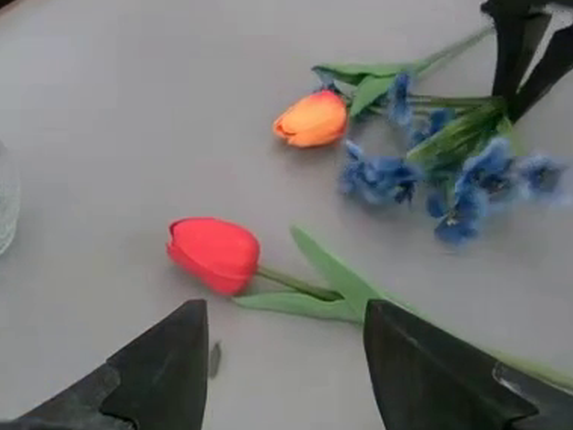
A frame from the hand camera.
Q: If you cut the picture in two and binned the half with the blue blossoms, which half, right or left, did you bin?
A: right
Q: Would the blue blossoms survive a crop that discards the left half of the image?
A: yes
